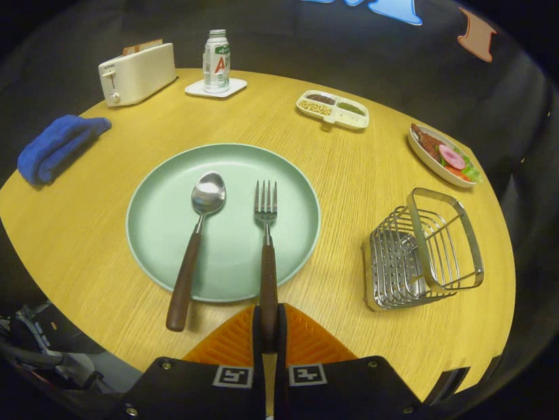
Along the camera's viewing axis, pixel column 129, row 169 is 269 millimetres out.
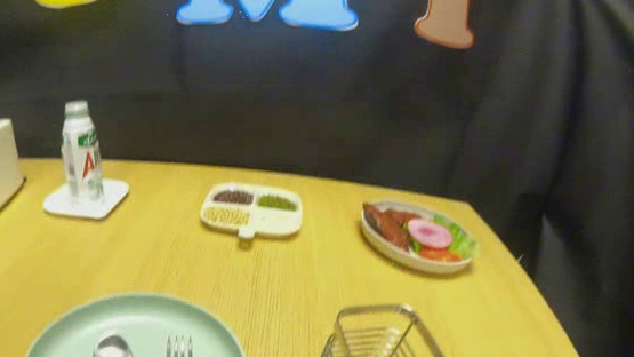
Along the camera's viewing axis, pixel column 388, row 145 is 718 millimetres out.
